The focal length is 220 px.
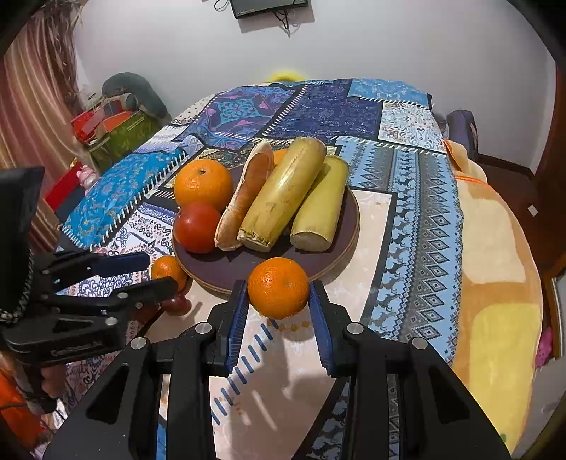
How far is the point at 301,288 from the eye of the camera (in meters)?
0.11

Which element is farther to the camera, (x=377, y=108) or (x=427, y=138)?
(x=377, y=108)

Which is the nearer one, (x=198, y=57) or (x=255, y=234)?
(x=255, y=234)

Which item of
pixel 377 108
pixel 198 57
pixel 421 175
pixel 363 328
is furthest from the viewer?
pixel 198 57

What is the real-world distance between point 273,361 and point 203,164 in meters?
0.20

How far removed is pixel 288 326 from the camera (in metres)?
0.16

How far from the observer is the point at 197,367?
0.06 m

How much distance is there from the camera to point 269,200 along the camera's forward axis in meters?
0.18

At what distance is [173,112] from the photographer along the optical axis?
129.9 cm

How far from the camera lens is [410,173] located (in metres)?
0.23

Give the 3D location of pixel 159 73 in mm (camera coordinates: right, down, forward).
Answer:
(-814, -1121, 1046)

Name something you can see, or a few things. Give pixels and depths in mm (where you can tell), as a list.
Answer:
- pink grapefruit wedge (244,198): 192 mm
- red tomato (196,227): 177 mm
- patchwork tablecloth (407,198): 212 mm
- orange blanket (495,248)
- dark purple plate (248,265)
- small tangerine (278,287): 106 mm

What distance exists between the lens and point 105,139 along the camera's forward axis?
1021 mm

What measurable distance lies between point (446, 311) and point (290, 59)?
51.83 inches

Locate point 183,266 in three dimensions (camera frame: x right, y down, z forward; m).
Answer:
(-0.083, 0.029, 0.182)

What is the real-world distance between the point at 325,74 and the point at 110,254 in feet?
4.21

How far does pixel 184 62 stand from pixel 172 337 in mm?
1543

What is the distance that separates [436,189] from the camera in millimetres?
208
